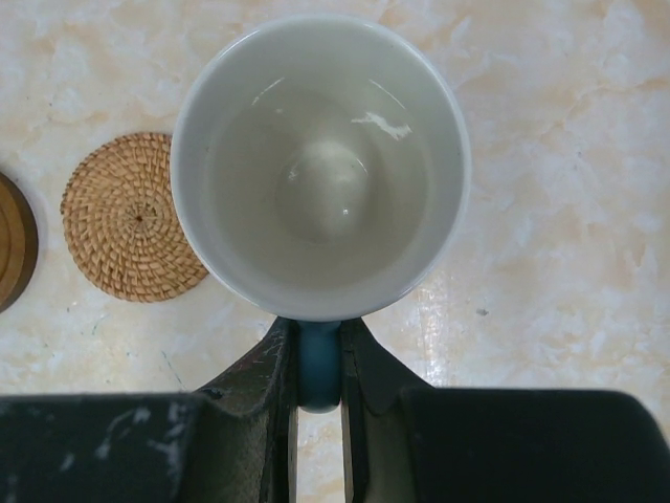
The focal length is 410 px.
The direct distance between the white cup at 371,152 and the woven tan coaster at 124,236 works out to 7.4 in.
